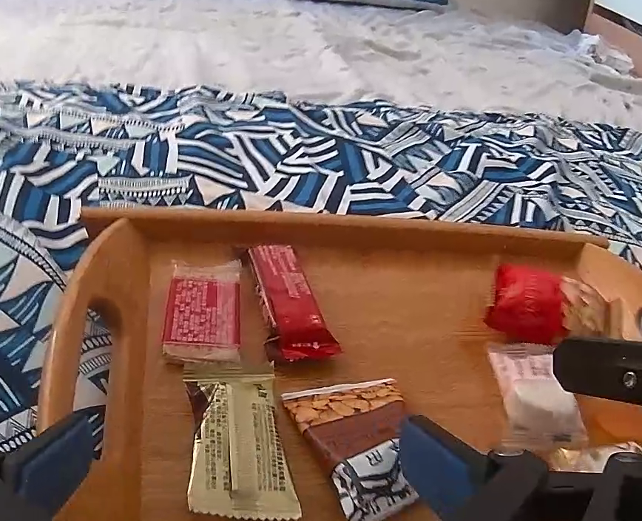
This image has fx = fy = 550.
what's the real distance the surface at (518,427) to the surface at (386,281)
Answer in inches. Around 4.7 inches.
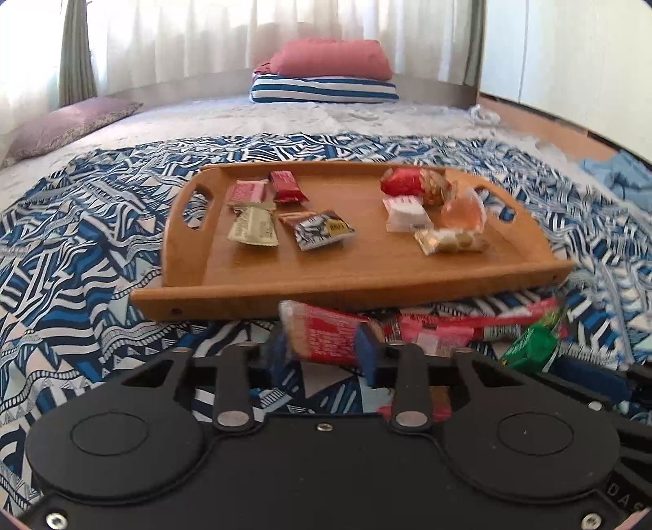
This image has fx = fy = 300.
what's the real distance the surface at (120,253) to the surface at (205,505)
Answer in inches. Around 10.5 inches.
